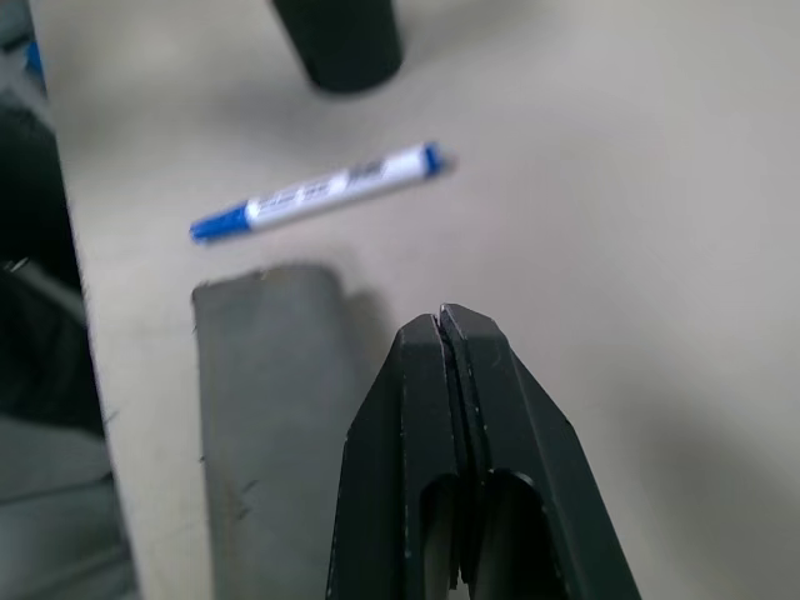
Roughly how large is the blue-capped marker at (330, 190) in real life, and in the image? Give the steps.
Actual span ≈ 12.5 cm
Endpoints: (191, 234), (440, 156)
Span in pixels = sqrt((440 - 191)^2 + (234 - 156)^2) = 261 px
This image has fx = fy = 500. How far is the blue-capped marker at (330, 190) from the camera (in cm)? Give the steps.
Depth = focal length * actual span / span in pixels = 500 * 12.5 / 261 = 23.9 cm
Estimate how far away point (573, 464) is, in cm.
6.3
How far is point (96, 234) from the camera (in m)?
0.276
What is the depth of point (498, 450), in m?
0.061
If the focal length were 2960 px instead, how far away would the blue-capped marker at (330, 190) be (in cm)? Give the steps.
Depth = focal length * actual span / span in pixels = 2960 * 12.5 / 261 = 141.8 cm
